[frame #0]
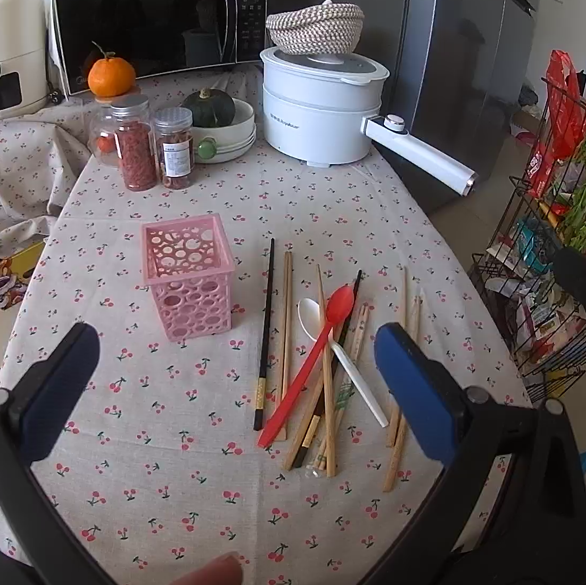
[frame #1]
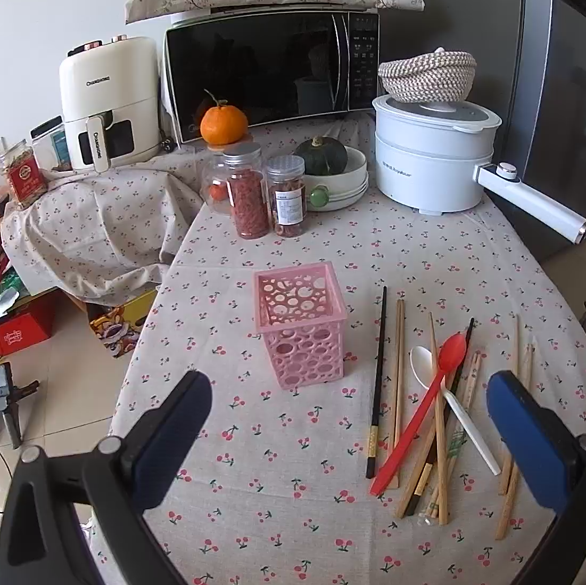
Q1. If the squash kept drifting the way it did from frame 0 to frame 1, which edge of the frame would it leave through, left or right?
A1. Right.

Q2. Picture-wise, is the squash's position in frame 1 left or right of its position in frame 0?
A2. Right.

